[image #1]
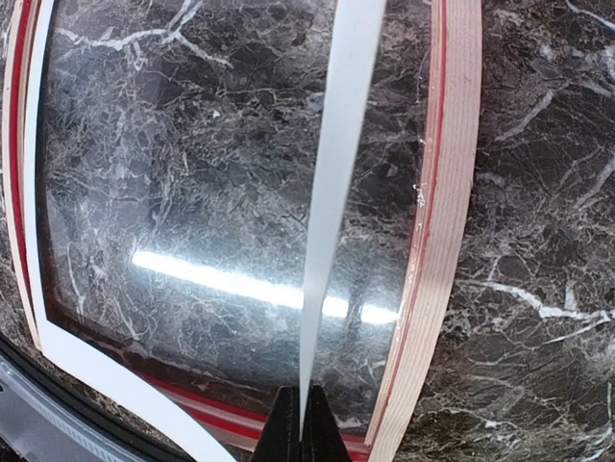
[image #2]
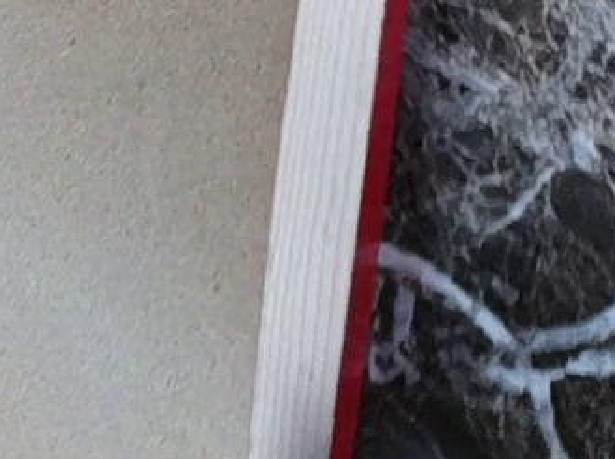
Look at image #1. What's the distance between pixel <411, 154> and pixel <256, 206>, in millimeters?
81 millimeters.
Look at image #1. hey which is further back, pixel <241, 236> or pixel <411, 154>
Pixel <241, 236>.
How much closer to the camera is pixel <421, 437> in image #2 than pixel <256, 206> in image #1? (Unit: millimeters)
43 millimeters.
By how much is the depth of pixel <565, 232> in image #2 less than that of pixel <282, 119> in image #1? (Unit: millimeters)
39 millimeters.
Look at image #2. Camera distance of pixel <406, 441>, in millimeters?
126 millimeters.
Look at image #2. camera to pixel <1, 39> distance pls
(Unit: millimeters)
147 millimeters.
